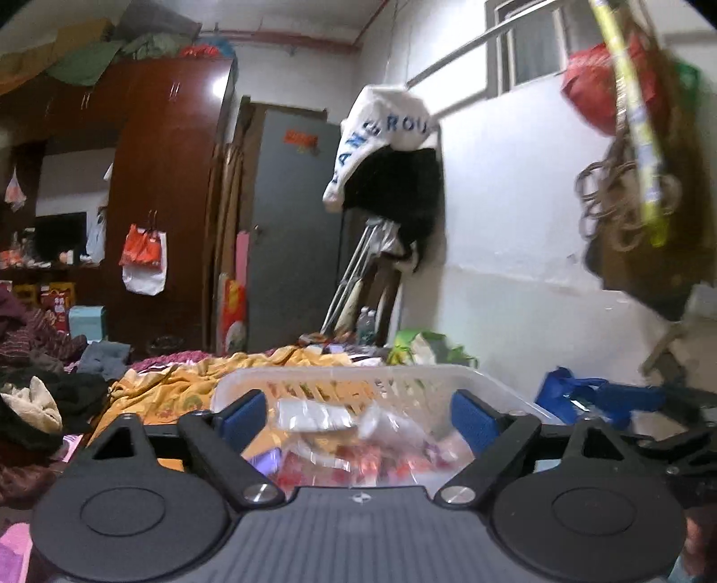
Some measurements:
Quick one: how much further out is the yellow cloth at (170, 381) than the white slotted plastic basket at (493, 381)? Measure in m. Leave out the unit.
0.66
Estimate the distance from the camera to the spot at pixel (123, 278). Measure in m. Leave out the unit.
1.89
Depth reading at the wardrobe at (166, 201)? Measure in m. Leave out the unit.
1.92
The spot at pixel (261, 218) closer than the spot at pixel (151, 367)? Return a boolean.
False
